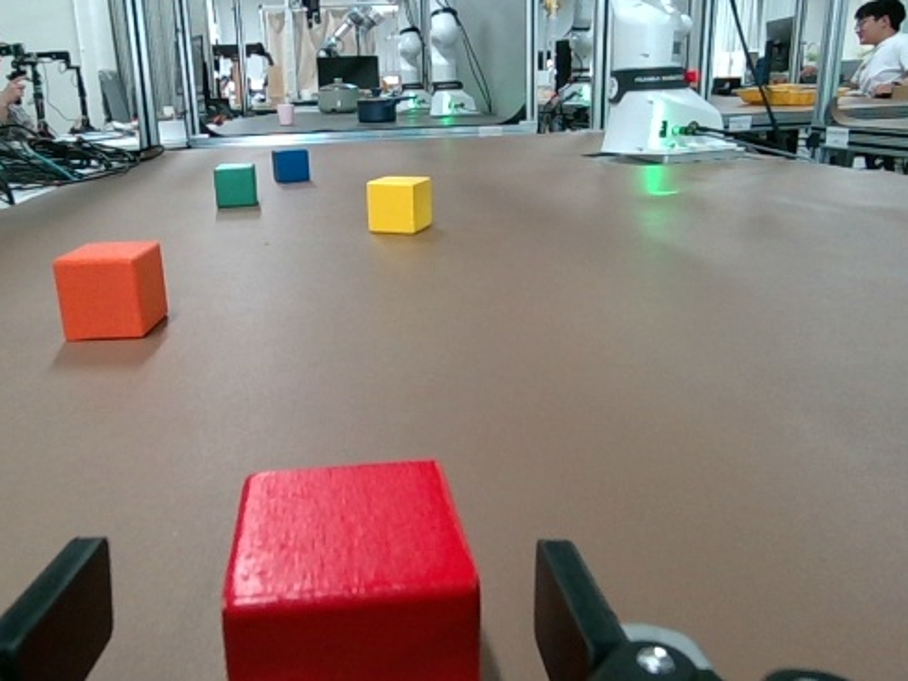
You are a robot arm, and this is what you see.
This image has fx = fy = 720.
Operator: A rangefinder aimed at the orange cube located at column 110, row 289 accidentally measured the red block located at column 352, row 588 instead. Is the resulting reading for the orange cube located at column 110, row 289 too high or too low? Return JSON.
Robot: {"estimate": "too low"}
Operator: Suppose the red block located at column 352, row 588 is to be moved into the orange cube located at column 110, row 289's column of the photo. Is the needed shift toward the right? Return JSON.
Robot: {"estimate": "no"}
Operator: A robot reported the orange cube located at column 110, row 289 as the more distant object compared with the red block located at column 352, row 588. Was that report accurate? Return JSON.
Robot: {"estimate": "yes"}
